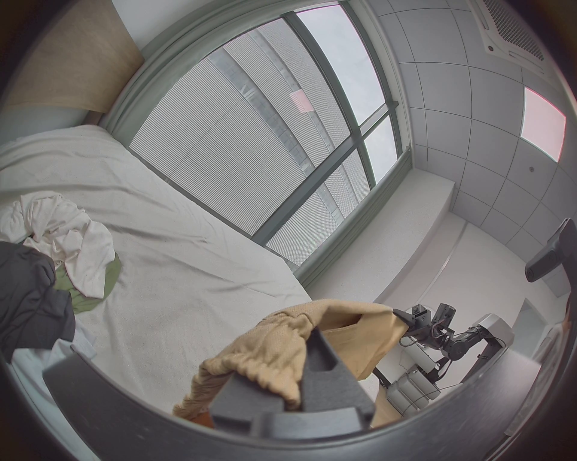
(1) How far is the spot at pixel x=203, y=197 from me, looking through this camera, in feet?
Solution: 3.7
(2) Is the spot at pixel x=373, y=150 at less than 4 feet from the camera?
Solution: No
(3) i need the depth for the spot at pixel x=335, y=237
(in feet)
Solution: 6.2
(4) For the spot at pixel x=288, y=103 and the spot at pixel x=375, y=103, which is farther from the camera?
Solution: spot at pixel x=375, y=103
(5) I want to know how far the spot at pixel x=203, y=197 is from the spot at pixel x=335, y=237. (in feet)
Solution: 5.0
